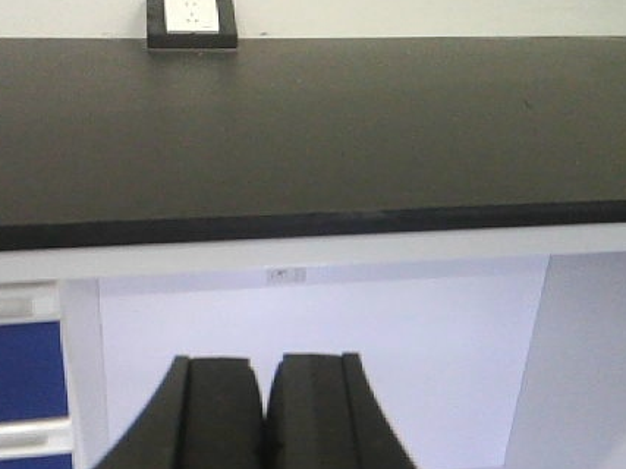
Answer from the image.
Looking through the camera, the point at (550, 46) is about 1.277 m away.
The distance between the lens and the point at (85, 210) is 0.585 m.
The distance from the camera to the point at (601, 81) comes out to 1.062 m.
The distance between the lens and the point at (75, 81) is 0.927 m.
